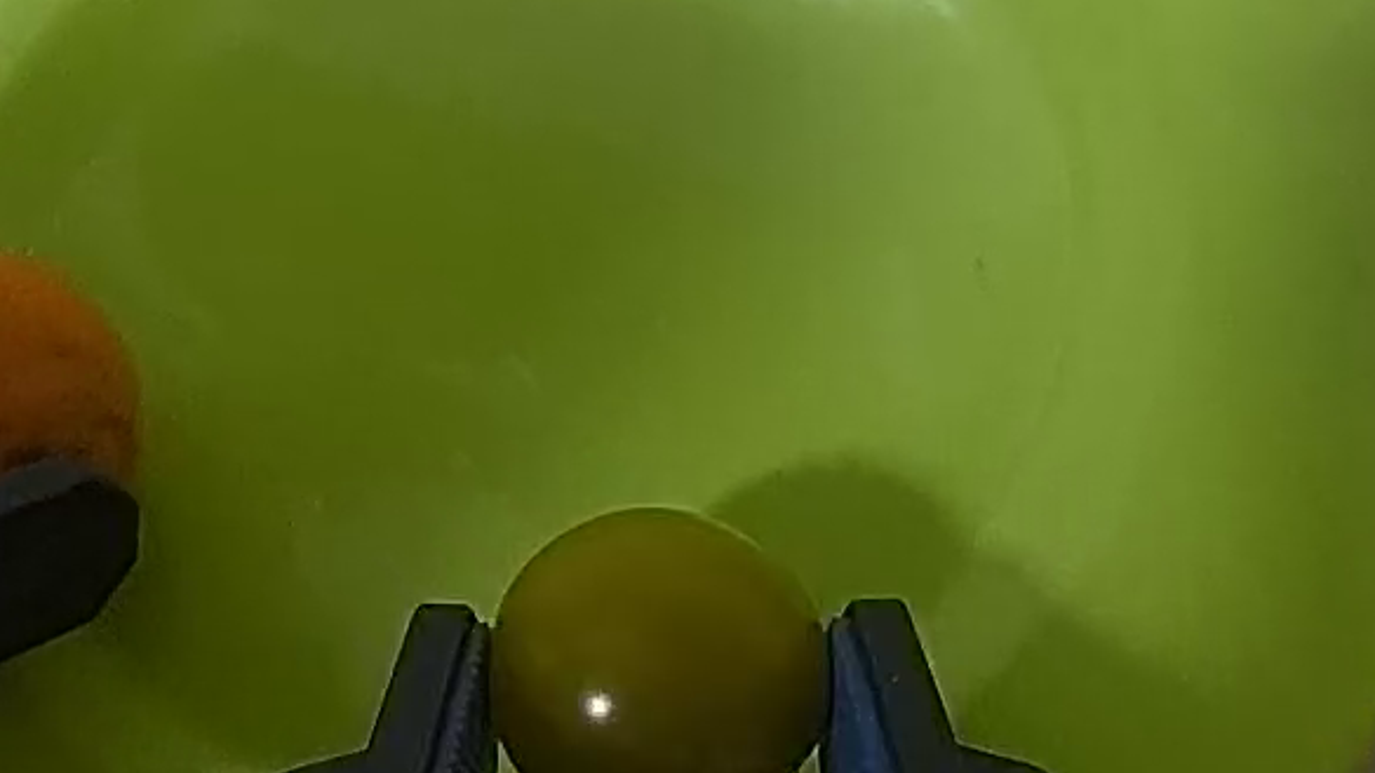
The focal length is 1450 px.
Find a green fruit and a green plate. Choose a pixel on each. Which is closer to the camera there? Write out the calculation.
Green fruit: pixel (654, 659), depth ~ 10.7 cm
Green plate: pixel (797, 66), depth ~ 17.3 cm
Comparison: 10.7 < 17.3
Answer: green fruit
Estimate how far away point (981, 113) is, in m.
0.163
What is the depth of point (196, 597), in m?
0.153
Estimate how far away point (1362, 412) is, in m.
0.125
